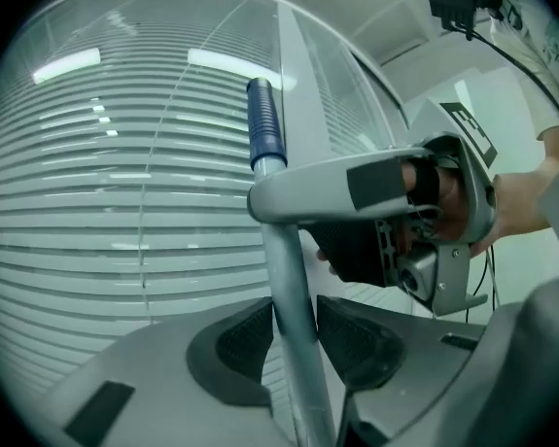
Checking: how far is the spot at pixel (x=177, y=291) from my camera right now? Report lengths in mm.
132 mm
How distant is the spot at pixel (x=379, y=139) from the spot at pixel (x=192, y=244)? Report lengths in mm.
664 mm
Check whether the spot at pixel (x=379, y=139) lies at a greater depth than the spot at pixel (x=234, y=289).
yes
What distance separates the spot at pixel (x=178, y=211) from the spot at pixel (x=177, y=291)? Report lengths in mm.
85 mm
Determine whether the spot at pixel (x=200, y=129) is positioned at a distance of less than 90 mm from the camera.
no
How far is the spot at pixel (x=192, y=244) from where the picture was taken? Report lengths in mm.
147 mm
